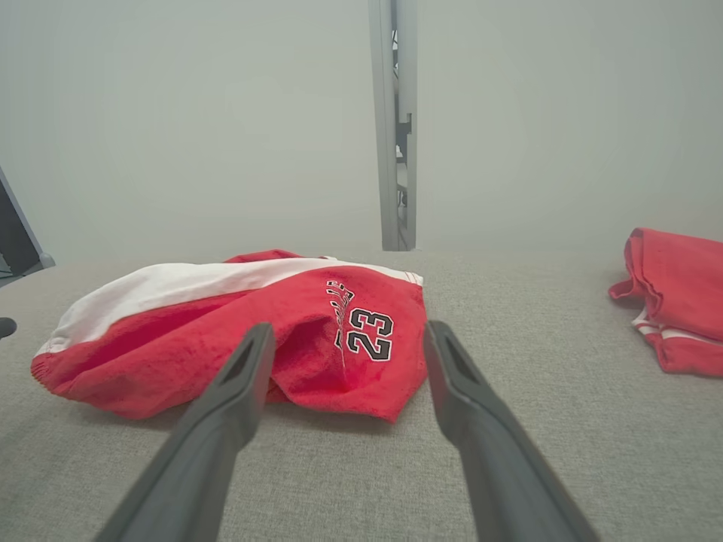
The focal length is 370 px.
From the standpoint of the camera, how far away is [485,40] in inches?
23.38

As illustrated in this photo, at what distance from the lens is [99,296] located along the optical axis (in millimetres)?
233

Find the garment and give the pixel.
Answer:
(283, 332)

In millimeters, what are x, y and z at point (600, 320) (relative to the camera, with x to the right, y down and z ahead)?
(188, 39, 298)

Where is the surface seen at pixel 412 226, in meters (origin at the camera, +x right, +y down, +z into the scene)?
(0.103, -0.090, 0.771)

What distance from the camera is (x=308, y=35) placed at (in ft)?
2.08

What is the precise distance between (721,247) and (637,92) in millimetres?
391

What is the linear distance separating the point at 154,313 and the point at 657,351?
335mm

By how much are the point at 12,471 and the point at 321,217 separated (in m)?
0.63

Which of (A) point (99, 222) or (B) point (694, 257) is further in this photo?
(A) point (99, 222)

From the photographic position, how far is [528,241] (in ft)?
2.39

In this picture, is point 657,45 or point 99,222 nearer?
point 657,45

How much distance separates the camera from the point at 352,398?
210mm

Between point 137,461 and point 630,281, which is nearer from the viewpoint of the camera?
point 137,461

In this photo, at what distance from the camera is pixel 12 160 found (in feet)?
2.64

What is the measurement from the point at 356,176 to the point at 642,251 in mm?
509

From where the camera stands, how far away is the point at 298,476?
198 mm

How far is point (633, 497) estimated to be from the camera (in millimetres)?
176
